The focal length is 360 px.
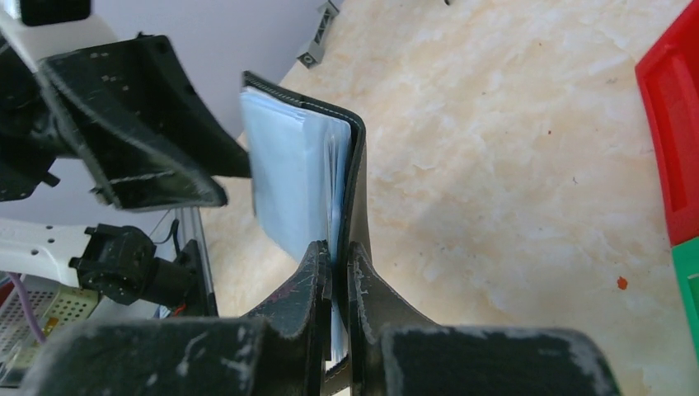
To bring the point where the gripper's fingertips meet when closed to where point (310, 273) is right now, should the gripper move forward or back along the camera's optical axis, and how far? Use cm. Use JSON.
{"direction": "back", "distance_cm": 4.4}

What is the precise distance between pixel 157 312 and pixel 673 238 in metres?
0.653

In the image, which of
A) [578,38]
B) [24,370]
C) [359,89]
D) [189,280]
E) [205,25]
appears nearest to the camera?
[578,38]

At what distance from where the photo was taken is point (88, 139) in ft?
0.704

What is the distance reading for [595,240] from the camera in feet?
0.716

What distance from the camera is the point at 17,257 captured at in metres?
0.406

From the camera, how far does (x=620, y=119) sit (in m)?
0.241

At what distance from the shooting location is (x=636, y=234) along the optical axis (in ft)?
0.673

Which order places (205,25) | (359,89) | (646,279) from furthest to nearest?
(205,25) > (359,89) > (646,279)

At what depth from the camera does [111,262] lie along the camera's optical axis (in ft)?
1.431

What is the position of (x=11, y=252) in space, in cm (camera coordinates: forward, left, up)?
(40.2, 38.6, -5.9)

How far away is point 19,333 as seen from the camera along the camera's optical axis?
0.752m

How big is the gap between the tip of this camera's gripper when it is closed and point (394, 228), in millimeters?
189

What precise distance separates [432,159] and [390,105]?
0.116m

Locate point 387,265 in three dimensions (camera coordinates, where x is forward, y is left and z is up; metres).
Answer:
(0.318, -0.033, -0.058)

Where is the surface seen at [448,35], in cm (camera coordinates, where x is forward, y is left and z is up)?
(41.0, -11.5, 19.0)

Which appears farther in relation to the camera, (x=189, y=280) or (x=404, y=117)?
(x=189, y=280)

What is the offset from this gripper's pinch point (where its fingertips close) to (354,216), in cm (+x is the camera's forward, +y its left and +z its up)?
(-0.4, -0.6, 1.4)

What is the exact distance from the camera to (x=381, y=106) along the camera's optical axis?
437 millimetres

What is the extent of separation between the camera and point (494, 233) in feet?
0.866

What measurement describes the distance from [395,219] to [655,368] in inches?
8.12

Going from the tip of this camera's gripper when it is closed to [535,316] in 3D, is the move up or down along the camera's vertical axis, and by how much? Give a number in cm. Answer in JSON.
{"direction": "down", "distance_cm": 5.2}

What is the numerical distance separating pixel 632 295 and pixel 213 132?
272 mm

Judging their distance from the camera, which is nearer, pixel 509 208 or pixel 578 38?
pixel 509 208

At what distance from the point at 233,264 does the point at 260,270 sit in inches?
2.87

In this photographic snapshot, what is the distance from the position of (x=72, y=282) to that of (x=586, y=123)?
55.9 centimetres

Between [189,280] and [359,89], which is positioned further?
[189,280]
